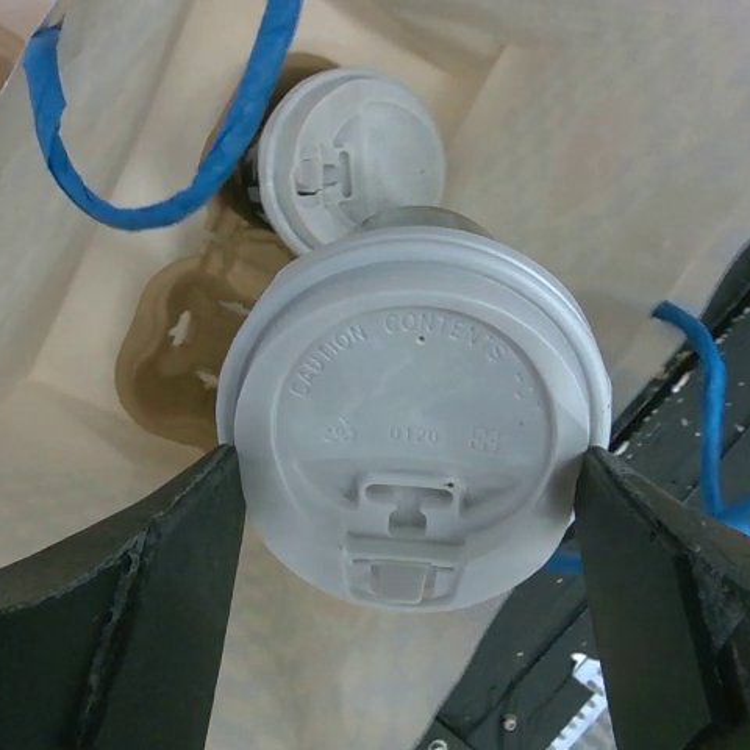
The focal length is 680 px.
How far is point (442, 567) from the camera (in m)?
0.152
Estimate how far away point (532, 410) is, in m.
0.139
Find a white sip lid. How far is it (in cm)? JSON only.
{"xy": [416, 389], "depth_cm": 13.8}
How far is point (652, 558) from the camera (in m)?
0.096
